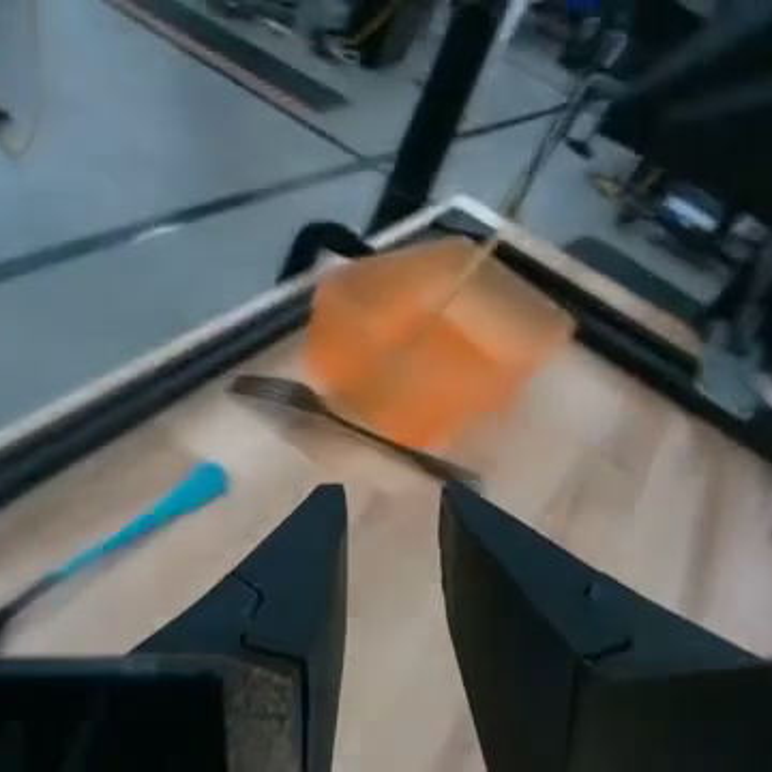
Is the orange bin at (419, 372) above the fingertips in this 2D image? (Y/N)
Y.

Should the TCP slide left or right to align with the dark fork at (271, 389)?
Left.

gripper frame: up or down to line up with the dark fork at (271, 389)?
Down.

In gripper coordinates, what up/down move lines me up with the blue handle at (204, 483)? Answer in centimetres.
12.1 cm down.

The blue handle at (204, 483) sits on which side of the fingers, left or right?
Left.

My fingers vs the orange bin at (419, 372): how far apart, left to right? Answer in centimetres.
4.4 cm right.

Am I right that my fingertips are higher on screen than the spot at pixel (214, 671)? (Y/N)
Y.

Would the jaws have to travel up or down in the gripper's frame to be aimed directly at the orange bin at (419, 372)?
Down.

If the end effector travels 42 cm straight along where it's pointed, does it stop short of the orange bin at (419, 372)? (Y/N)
N.

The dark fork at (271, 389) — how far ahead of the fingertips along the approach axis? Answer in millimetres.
332 mm.

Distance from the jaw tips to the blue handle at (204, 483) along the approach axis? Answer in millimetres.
243 mm.

